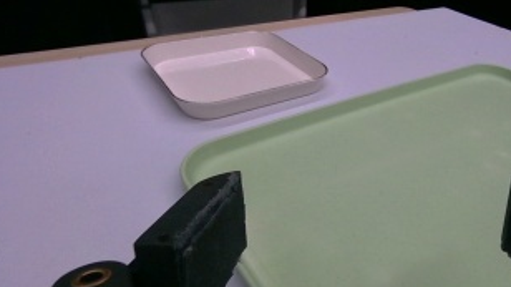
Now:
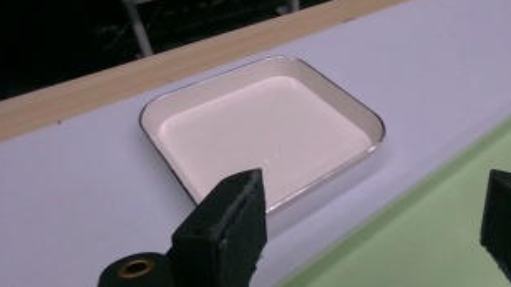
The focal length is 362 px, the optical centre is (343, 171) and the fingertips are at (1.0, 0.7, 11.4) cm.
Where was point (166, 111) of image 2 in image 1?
[164, 55]
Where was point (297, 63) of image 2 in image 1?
[271, 37]
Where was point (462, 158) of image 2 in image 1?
[383, 93]
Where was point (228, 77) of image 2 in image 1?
[215, 38]
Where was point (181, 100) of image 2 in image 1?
[176, 49]
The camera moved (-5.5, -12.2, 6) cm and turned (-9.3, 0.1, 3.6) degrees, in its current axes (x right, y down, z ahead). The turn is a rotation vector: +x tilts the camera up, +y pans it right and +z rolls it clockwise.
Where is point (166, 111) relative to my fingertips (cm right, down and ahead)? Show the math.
Match in image 1: (164, 55)
Lens distortion: small
With the camera's turn undone = (164, 55) rotated by (9.3, -0.1, -3.6) degrees = (142, -1)
Shift in y = -1 - 111 = -112 px
Pixels from centre = -1 - 171 = -172 px
Depth = (focal length * move down - pixels from centre * move ahead) / shift = (362 * (-12.2) - (-172) * 6) / (-112) = (-4416.4 - (-1032)) / (-112) = -3384.4 / (-112) = 30.2 cm
Right of the camera = (x - centre x) * depth / focal length = (166 - 343) * 30.2 / 362 = -14.8 cm
Down from the camera = (y - centre y) * depth / focal length = (111 - 171) * 30.2 / 362 = -5.0 cm
From the fingertips = (right, down, depth) - fingertips = (-14.8, -5.0, 30.2) - (1.0, 0.7, 11.4) = (-15.8, -5.7, 18.8) cm
Would closing now pinch that exact spot? no
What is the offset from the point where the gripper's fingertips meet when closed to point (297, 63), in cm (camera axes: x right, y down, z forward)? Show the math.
Match in image 1: (271, 37)
Lens distortion: small
With the camera's turn undone = (271, 37) rotated by (9.3, -0.1, -3.6) degrees = (254, -29)
Shift in y = -29 - 63 = -92 px
Pixels from centre = -29 - 171 = -200 px
Depth = (focal length * move down - pixels from centre * move ahead) / shift = (362 * (-12.2) - (-200) * 6) / (-92) = (-4416.4 - (-1200)) / (-92) = -3216.4 / (-92) = 35.0 cm
Right of the camera = (x - centre x) * depth / focal length = (297 - 343) * 35.0 / 362 = -4.4 cm
Down from the camera = (y - centre y) * depth / focal length = (63 - 171) * 35.0 / 362 = -10.4 cm
From the fingertips = (right, down, depth) - fingertips = (-4.4, -10.4, 35.0) - (1.0, 0.7, 11.4) = (-5.4, -11.1, 23.6) cm
Would closing now pinch that exact spot? no
